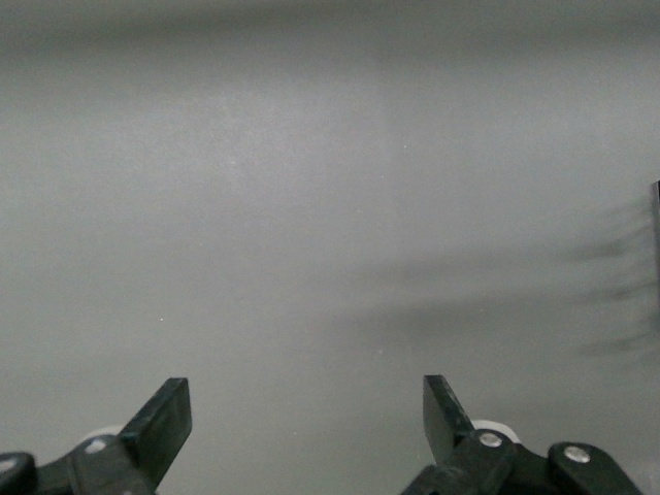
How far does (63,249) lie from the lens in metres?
0.558

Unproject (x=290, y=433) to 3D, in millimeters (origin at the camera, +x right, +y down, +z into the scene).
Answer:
(-66, 278, 608)

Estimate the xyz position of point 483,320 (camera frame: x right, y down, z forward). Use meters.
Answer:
(0.218, 0.099, 0.578)

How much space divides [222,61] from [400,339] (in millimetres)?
453

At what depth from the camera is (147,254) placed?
1.838 feet

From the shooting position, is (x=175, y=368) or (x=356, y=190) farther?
(x=175, y=368)

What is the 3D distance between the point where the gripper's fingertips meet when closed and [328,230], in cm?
40.2

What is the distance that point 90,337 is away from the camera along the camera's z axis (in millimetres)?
582

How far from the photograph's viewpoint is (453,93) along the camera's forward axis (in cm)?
52.5

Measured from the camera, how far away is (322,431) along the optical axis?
23.93 inches

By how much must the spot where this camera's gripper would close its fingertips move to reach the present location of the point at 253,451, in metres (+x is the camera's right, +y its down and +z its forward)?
(-0.113, 0.245, 0.449)

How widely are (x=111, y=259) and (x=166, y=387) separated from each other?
49.2cm

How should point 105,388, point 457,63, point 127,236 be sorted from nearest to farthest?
point 457,63
point 127,236
point 105,388

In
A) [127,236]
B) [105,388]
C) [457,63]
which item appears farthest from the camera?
[105,388]

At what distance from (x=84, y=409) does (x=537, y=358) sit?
687 millimetres

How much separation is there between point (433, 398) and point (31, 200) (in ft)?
2.045

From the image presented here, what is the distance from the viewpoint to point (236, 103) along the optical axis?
0.527 meters

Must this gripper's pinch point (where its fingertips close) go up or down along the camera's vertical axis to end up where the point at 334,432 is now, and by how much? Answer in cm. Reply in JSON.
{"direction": "down", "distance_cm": 21.4}

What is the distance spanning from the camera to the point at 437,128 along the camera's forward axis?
53.3 centimetres

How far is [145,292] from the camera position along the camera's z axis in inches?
22.43

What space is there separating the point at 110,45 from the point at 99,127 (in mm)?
105

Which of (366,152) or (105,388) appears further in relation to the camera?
(105,388)

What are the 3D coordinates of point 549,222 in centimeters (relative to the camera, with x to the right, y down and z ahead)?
(30.1, -4.2, 55.5)

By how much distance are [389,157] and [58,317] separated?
526 mm

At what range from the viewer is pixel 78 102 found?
52.6 cm

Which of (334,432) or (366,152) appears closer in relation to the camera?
(366,152)

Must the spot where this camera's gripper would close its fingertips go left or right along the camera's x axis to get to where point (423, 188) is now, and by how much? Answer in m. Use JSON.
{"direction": "right", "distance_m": 0.133}
